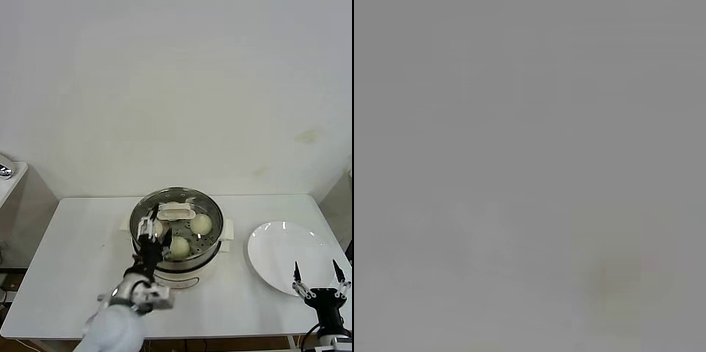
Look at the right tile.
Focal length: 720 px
Operator: Please report the distance between the lens and the surface at (624,13). Give it in centimeters.
Robot: 69.6 cm.
Operator: What is the distance between the camera and the surface at (529,342), in centimeters?
Robot: 71.6 cm.
Operator: the depth at the surface at (624,59), in centimeters?
Robot: 69.7 cm.
Operator: Estimate how far from the lens the surface at (374,351) is. Give it in centimeters.
Robot: 72.8 cm.
